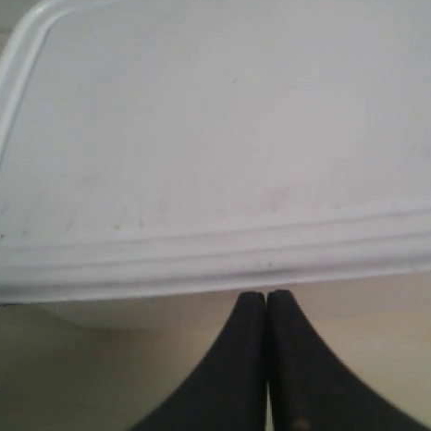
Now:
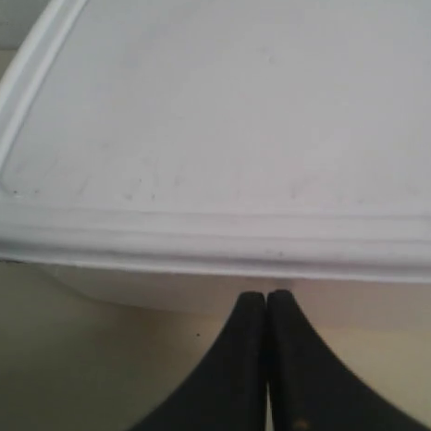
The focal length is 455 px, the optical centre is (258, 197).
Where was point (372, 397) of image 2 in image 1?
on the gripper
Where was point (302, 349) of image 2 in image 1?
on the gripper
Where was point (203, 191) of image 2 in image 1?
[169, 124]
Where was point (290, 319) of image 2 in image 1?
on the gripper
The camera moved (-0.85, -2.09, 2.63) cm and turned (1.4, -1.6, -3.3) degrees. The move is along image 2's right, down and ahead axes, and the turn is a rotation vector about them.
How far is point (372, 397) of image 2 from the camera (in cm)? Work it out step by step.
Match in image 1: it moves with the camera, so can't triangulate
Depth ≈ 7.1 cm
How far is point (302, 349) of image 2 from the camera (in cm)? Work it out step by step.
Match in image 1: it moves with the camera, so can't triangulate
Depth ≈ 8.7 cm
